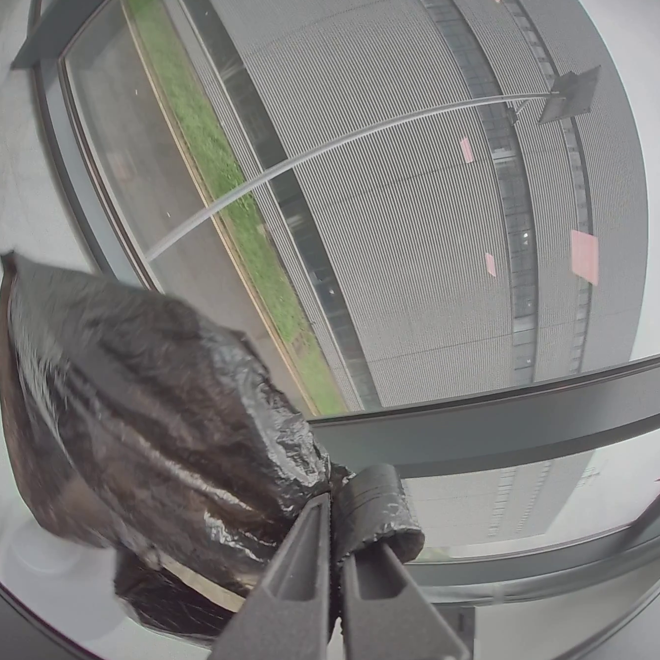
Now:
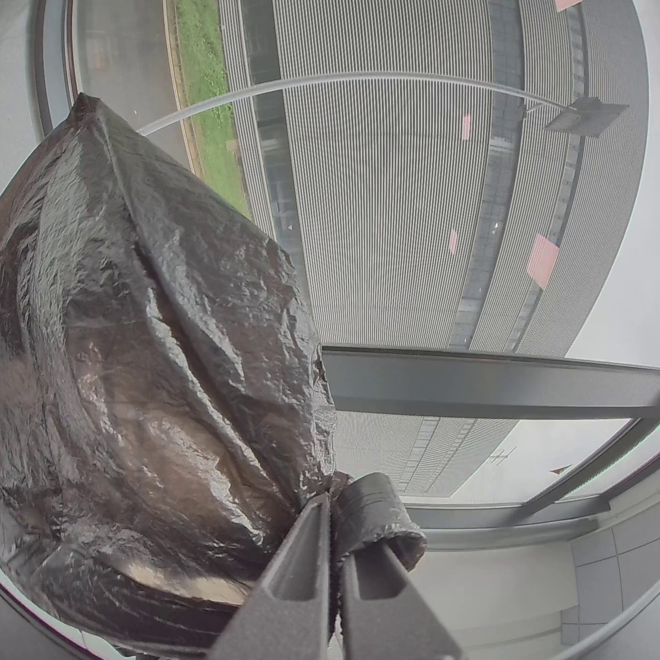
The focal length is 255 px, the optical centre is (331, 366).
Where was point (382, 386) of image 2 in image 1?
[460, 433]
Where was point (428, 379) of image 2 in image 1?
[507, 413]
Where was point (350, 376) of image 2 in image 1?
[425, 429]
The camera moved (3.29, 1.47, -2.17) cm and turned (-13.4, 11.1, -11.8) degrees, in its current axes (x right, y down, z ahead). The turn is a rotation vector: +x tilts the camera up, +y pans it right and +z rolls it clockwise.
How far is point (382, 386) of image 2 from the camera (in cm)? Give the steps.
In image 1: (460, 433)
Lens distortion: too large to triangulate
Estimated depth ≈ 59.9 cm
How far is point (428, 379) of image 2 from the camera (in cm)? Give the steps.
In image 1: (507, 413)
Lens distortion: too large to triangulate
Estimated depth ≈ 60.6 cm
